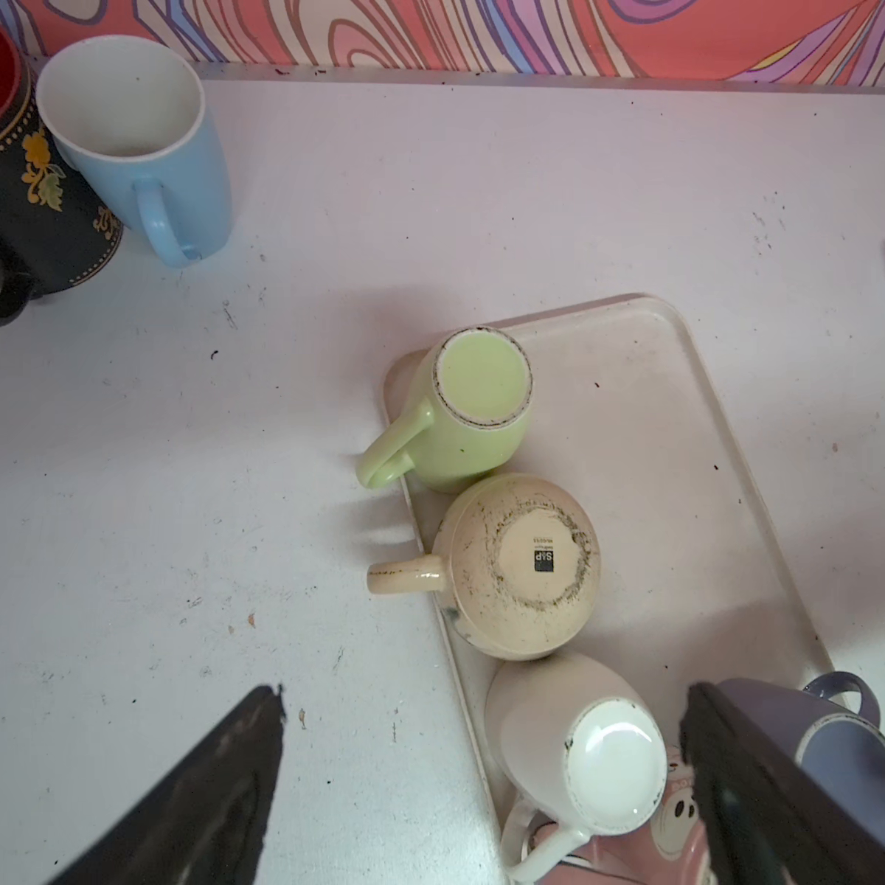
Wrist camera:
If the pale mug at x=511, y=566 is struck on the side facing toward the blue mug at x=122, y=108, which way does it get knocked from the camera's view, left or right?
right
To guard the pale mug at x=511, y=566 against a sideways collision with the blue mug at x=122, y=108, on which side of the pale mug at x=511, y=566 should a bumper go, left or right?
left
If the photo were rotated a quarter turn clockwise, would the tray at x=629, y=437 end up nearer the bottom or top?
bottom
